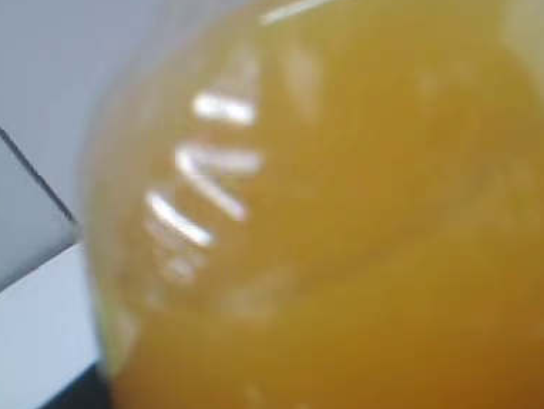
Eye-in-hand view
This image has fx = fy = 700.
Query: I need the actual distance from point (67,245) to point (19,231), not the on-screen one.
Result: 29 millimeters
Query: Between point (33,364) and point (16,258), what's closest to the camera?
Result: Point (33,364)
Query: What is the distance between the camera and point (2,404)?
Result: 314 millimeters
